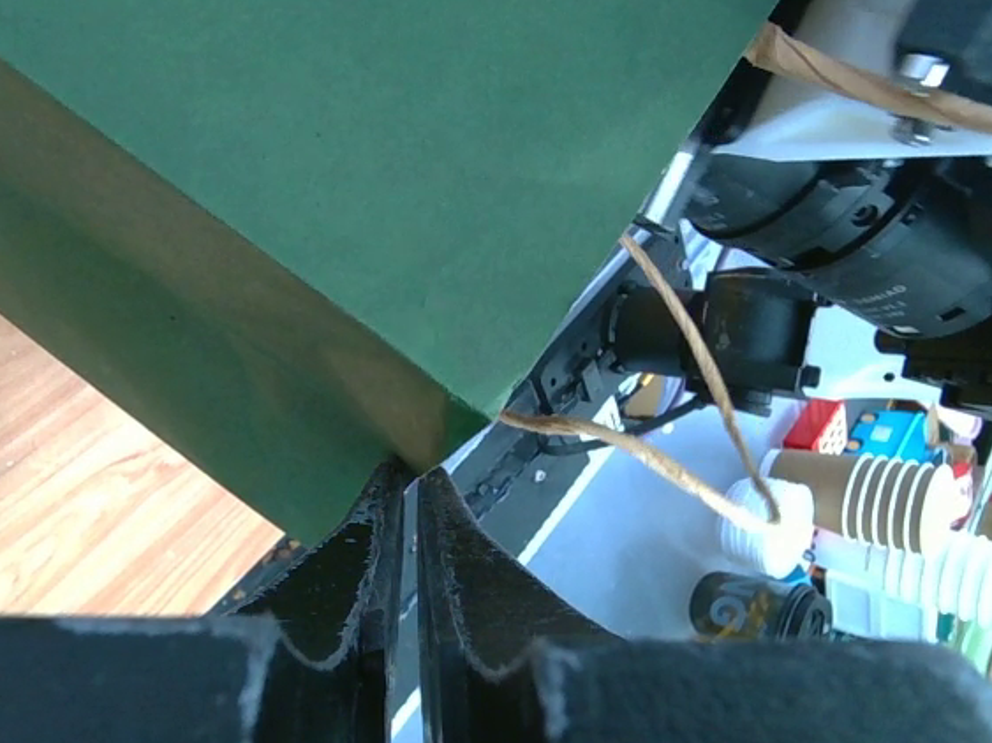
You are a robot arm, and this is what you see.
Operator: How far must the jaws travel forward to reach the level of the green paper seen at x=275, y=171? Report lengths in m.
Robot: 0.010 metres
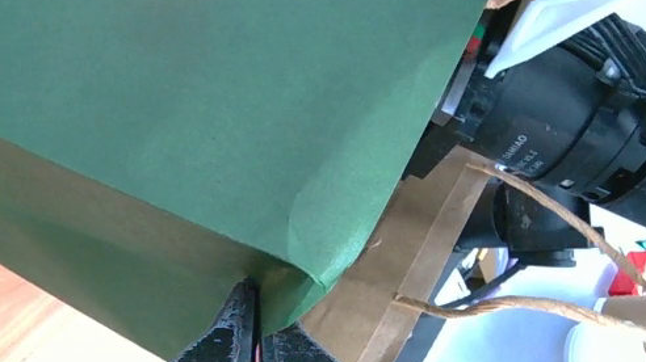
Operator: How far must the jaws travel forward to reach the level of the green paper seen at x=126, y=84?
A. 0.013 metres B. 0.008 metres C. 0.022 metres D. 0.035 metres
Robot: D. 0.035 metres
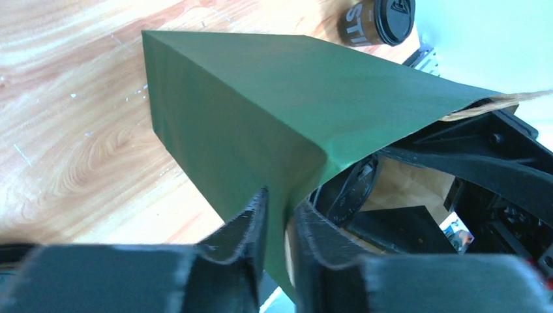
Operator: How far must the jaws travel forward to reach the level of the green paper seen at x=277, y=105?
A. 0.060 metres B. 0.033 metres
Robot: B. 0.033 metres
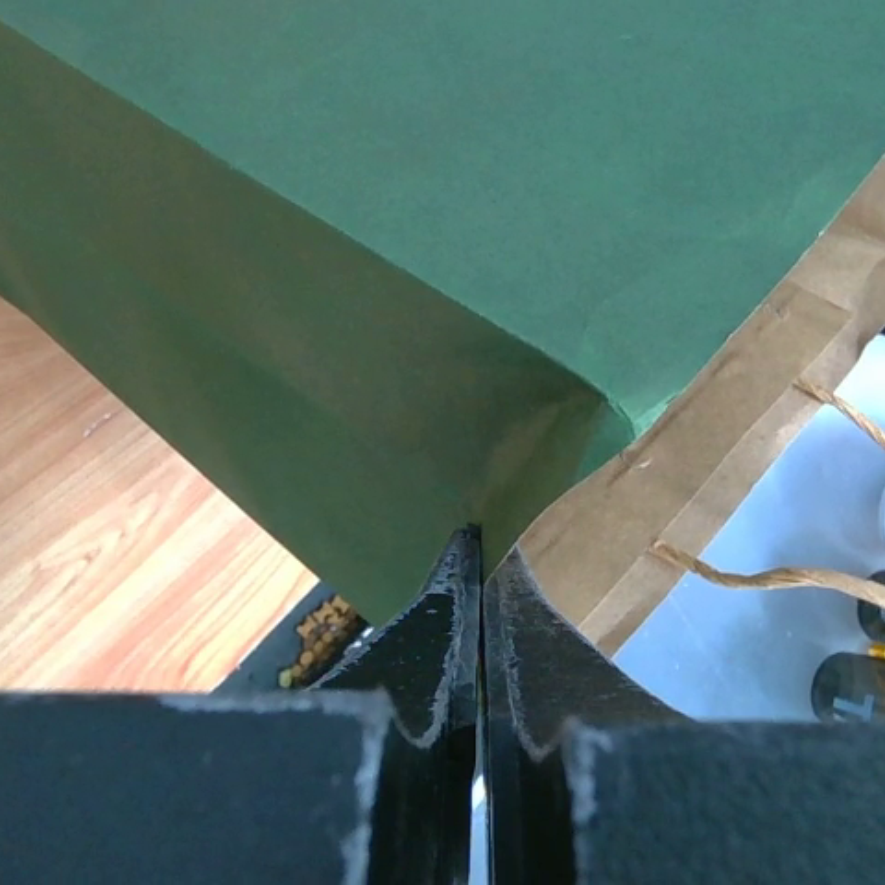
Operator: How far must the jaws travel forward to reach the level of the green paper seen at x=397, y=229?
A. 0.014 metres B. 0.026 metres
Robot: A. 0.014 metres
